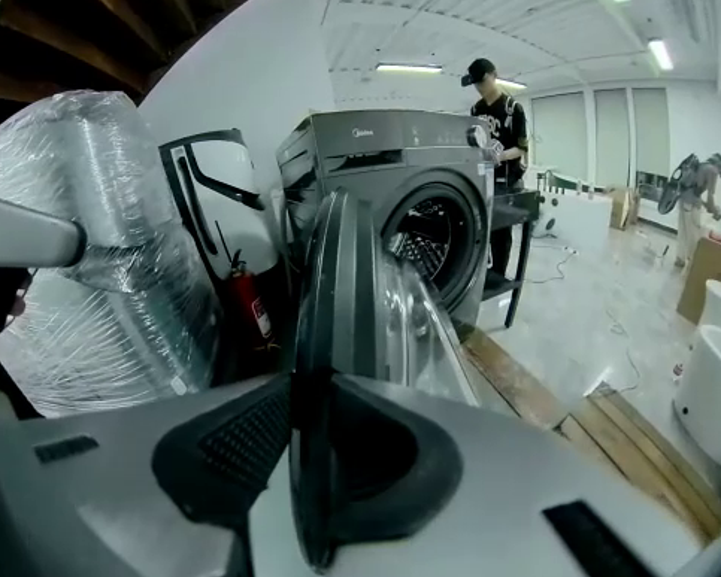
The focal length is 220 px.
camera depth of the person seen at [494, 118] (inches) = 43
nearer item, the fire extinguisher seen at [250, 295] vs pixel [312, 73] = fire extinguisher seen at [250, 295]
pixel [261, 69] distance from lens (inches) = 40
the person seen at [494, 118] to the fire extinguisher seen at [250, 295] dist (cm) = 169
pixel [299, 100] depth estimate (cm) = 124
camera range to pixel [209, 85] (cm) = 93
